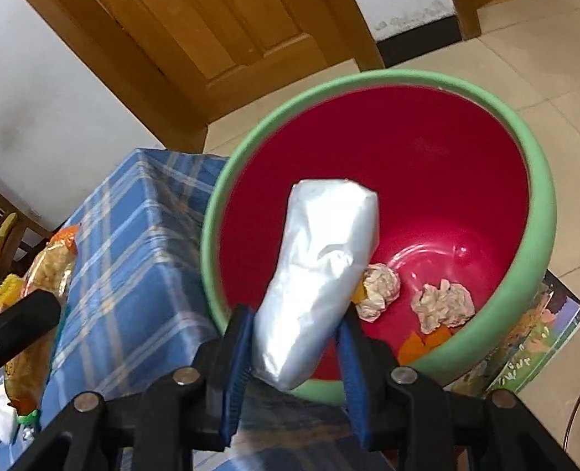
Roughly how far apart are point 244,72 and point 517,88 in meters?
1.113

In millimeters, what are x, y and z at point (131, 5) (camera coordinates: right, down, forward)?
(-669, -963, 1075)

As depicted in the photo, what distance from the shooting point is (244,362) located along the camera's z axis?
9.6cm

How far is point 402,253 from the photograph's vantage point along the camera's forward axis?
40.2 centimetres

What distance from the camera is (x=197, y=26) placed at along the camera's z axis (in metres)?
1.196

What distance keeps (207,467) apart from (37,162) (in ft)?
6.027

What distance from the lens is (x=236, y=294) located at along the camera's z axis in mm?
256

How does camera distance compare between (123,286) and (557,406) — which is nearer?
(123,286)

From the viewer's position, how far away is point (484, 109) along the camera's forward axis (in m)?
0.185

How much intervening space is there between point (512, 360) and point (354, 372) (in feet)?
1.119

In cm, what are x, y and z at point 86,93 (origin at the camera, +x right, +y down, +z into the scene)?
(-85.2, -58.7, 114.5)

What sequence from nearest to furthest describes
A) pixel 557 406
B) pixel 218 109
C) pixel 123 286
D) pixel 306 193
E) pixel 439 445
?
pixel 439 445
pixel 306 193
pixel 123 286
pixel 557 406
pixel 218 109

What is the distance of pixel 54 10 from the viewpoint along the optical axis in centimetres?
82.2

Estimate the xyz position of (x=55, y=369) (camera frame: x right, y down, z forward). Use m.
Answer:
(-0.214, 0.124, 0.239)

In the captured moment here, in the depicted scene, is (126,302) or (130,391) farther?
(126,302)

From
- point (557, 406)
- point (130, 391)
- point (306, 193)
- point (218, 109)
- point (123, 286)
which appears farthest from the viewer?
point (218, 109)

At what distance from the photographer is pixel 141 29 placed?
3.839 feet

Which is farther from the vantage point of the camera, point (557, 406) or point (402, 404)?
point (557, 406)

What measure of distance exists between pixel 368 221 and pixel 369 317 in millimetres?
281

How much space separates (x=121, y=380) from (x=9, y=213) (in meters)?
1.921

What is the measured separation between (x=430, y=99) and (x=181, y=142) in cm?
134.2

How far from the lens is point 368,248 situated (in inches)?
4.34

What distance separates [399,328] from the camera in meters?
0.356
